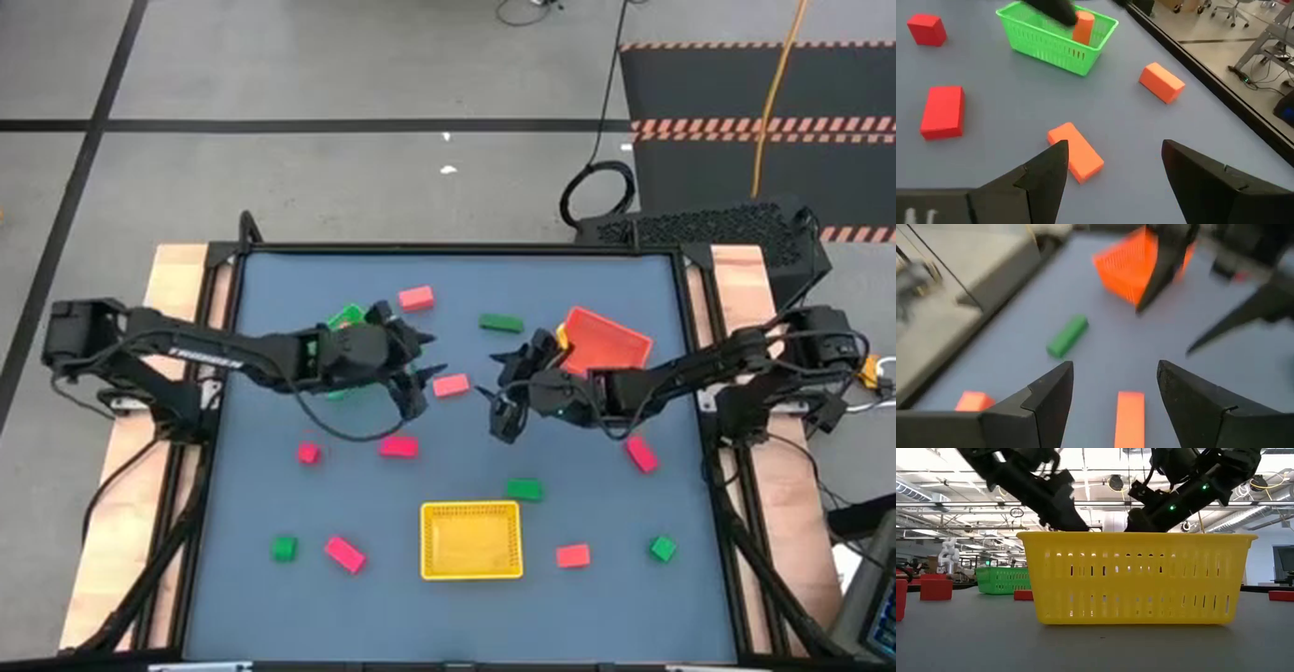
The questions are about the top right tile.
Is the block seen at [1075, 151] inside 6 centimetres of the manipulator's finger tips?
no
